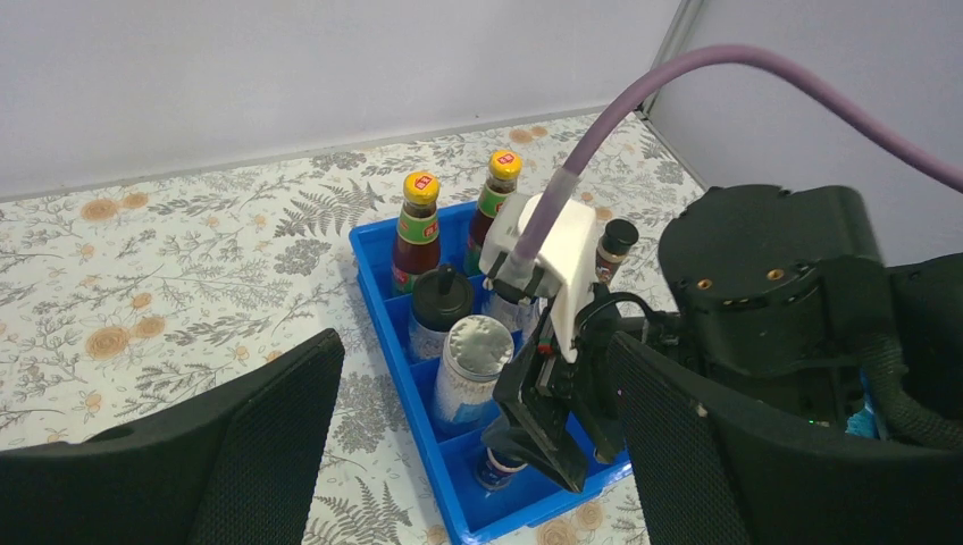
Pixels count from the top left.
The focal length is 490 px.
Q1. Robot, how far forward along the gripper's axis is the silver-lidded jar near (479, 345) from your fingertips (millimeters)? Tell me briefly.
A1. About 135 mm.

